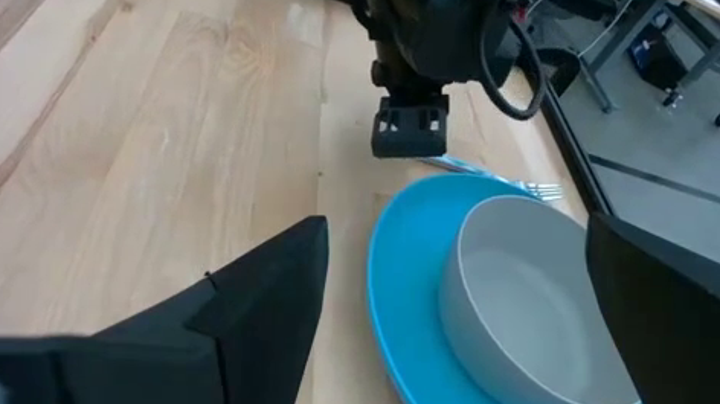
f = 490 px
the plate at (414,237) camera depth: 37.3 centimeters
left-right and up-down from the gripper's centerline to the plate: left: 0.6 centimeters and down: 13.6 centimeters
